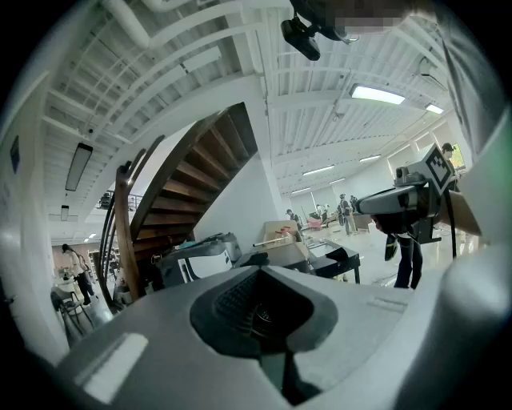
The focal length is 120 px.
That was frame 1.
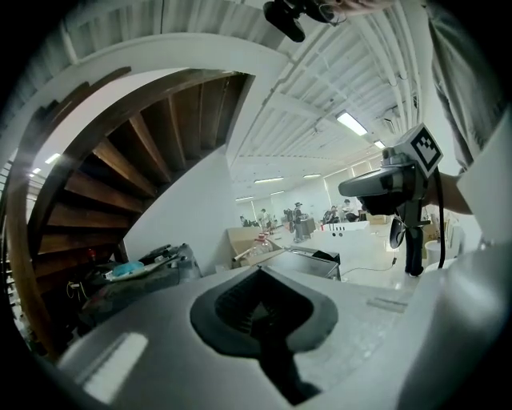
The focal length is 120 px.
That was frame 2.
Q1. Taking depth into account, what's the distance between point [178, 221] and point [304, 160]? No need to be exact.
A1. Best guess: 3.8 metres.

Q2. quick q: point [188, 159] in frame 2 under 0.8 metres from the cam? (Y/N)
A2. N.

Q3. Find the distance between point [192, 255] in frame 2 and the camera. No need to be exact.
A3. Point [192, 255] in frame 2 sits about 1.2 metres away.

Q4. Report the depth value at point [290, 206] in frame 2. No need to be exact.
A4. Looks like 5.3 metres.

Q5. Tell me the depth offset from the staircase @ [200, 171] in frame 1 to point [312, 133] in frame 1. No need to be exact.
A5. Looks like 0.6 metres.

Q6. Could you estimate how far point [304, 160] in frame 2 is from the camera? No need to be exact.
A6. Roughly 3.6 metres from the viewpoint.

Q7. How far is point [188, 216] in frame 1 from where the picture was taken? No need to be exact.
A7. 2.1 metres from the camera.

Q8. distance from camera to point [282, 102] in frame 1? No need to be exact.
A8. About 1.2 metres from the camera.

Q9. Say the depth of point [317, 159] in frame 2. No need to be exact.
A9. I'd say 3.8 metres.

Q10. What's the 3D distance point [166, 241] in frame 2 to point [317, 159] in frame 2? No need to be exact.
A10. ~4.6 metres

